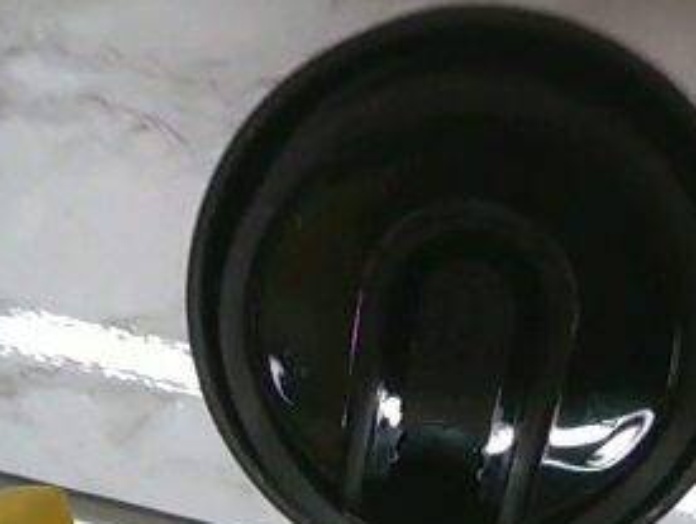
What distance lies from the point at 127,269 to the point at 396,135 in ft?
0.505

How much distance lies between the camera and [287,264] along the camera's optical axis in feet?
0.478

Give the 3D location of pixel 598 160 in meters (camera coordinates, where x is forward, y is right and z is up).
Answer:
(0.137, 0.035, 0.014)

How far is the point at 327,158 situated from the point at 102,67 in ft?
0.481

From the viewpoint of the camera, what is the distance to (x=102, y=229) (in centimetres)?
27.8

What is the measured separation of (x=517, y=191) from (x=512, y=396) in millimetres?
29

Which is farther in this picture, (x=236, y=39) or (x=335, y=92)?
(x=236, y=39)

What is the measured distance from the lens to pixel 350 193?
0.468 feet

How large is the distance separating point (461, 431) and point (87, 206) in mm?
165

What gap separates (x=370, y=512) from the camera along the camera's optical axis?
145 millimetres

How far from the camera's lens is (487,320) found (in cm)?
13.8

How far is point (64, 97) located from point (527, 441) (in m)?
0.180

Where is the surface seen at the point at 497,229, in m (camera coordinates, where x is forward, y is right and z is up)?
(0.135, 0.020, 0.005)

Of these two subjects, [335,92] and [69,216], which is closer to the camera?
[335,92]

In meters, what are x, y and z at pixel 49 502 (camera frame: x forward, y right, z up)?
(0.095, -0.026, -0.021)

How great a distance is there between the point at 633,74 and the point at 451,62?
1.02 inches

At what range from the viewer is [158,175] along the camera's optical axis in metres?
0.273

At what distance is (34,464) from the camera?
29.3cm

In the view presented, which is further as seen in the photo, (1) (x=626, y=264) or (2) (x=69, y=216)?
(2) (x=69, y=216)

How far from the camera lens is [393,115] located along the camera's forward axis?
140 millimetres

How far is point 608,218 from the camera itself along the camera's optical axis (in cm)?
13.8
